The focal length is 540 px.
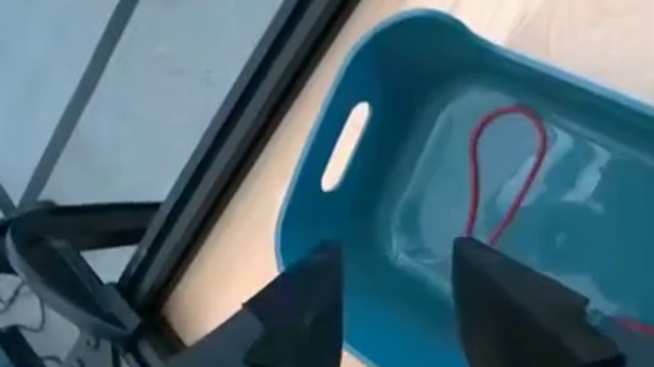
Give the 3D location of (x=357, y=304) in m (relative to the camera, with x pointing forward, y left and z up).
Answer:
(0.189, -0.011, -0.042)

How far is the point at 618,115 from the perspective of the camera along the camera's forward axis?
0.538ft

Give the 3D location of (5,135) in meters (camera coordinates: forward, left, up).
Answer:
(1.874, 1.089, 0.162)

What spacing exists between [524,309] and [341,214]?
0.13 m

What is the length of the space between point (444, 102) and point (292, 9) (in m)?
0.08

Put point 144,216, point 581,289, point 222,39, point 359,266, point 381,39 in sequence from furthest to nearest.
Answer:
point 222,39
point 144,216
point 359,266
point 581,289
point 381,39

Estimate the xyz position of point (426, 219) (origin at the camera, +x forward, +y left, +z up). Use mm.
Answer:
(217, -40, -14)

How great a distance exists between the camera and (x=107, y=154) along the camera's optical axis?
1603 millimetres

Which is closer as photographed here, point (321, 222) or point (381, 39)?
point (381, 39)

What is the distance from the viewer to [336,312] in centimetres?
8.7

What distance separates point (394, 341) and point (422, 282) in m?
0.05

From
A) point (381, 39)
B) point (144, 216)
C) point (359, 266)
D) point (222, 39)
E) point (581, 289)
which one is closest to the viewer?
point (381, 39)

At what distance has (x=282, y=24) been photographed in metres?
0.23

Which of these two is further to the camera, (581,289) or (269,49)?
(269,49)

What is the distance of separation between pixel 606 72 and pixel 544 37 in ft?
0.08

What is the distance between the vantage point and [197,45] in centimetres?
141.4

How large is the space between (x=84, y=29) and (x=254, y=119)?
5.345 ft

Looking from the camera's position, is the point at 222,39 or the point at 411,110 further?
the point at 222,39

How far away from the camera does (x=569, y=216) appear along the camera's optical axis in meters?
0.19

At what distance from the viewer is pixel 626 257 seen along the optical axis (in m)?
0.18

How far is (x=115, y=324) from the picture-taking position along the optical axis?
26.9 cm

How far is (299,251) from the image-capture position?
0.19 m
